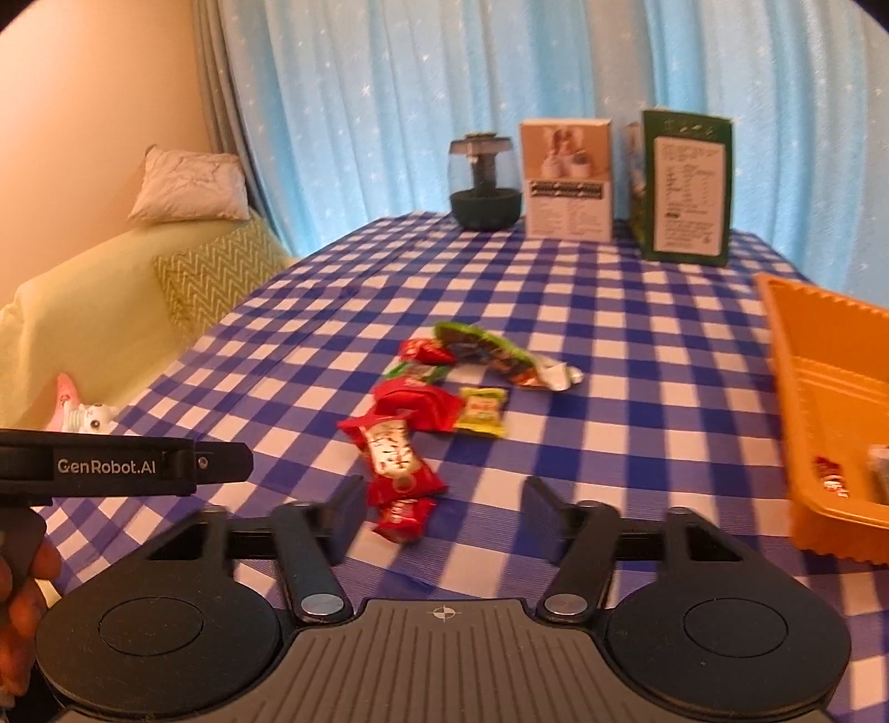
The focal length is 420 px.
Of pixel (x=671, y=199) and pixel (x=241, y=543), pixel (x=671, y=199) is lower.
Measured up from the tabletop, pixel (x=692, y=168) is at 13.0 cm.
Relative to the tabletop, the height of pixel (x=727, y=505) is 0.0 cm.
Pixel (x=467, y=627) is 12.6 cm above the tabletop.
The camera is 18.5 cm above the tabletop.
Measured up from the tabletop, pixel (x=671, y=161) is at 13.5 cm.
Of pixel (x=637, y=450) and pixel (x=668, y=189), pixel (x=668, y=189) is higher.
